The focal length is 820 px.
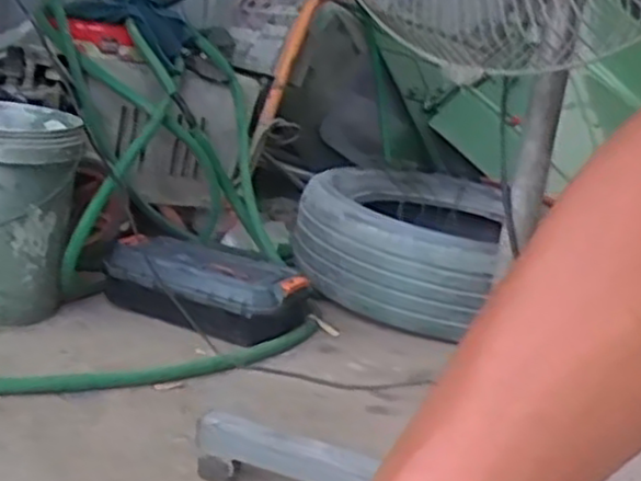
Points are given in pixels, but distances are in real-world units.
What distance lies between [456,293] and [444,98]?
1.244 meters

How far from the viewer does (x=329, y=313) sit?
5.309 feet

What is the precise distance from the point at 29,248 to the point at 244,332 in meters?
0.403

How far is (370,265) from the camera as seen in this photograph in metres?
1.568

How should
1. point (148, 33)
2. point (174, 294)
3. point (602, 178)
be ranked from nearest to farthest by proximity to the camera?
point (602, 178) → point (174, 294) → point (148, 33)

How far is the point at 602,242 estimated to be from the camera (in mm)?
287

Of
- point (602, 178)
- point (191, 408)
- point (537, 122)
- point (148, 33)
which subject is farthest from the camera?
point (148, 33)

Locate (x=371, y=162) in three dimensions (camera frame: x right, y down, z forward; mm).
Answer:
(125, -189, 2030)

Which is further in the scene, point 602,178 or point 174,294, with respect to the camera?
point 174,294

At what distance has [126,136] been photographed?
1756 millimetres

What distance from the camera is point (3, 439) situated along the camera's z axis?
103.1cm

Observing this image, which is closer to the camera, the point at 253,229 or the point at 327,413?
the point at 327,413

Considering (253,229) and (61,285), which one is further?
(253,229)

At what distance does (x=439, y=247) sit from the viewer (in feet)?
5.102

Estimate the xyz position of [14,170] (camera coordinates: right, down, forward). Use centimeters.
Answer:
(-48.6, -11.2, 128.5)

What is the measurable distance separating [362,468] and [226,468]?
0.166 metres

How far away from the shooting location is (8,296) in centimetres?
132.9

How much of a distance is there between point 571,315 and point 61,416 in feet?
3.185

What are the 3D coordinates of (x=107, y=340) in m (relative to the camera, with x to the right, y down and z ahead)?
(-0.364, 0.171, 1.382)

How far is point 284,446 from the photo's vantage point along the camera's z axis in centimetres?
98.0

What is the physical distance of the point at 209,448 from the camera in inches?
39.26

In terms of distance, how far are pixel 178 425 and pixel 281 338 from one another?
1.141ft

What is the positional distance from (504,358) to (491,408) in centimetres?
1.8
